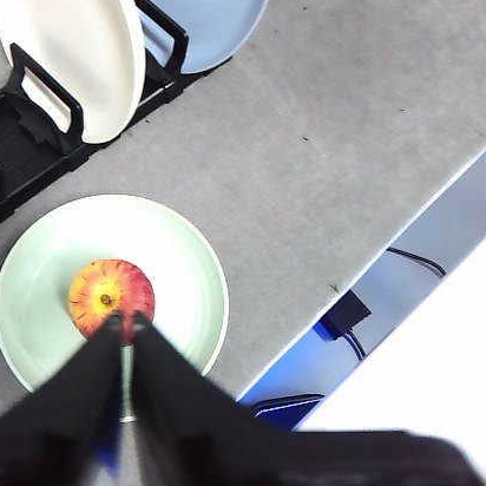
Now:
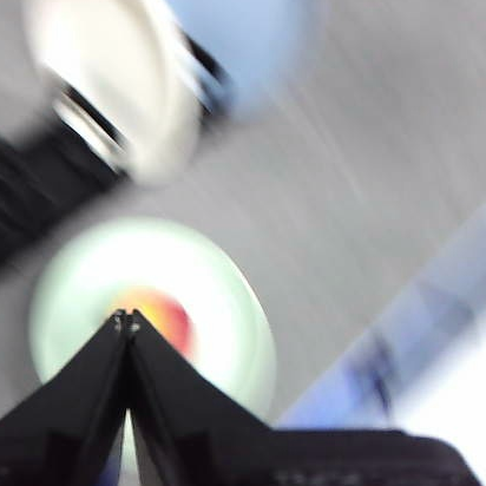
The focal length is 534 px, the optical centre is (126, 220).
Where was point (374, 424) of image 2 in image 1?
[343, 386]
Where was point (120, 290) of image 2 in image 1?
[86, 264]
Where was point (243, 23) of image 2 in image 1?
out of view
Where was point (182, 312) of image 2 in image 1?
[146, 282]
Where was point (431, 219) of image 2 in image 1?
[397, 181]
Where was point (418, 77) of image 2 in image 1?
[383, 38]
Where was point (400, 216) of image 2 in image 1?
[367, 179]
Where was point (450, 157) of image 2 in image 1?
[416, 118]
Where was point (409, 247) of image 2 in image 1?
[376, 209]
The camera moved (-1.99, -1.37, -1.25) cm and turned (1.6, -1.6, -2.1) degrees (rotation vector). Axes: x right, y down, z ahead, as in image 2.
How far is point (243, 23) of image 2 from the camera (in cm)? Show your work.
Match in image 1: out of view, so can't triangulate
Depth by eye ≈ 56.0 cm
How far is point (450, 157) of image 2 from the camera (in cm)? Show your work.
Match in image 1: (416, 118)
Lens distortion: small
With the camera's turn undone = (416, 118) rotated by (-1.6, 1.6, 2.1) degrees = (438, 143)
Disparity in y = 143 - 157 = -14 px
Pixels from centre = 143 - 220 = -77 px
Depth = (focal length × move down - pixels from centre × move ahead) / disparity = (534 × (-1.37) - (-77) × (-1.25)) / (-14) = (-731.58 - 96.25) / (-14) = -827.83 / (-14) = 59.1 cm
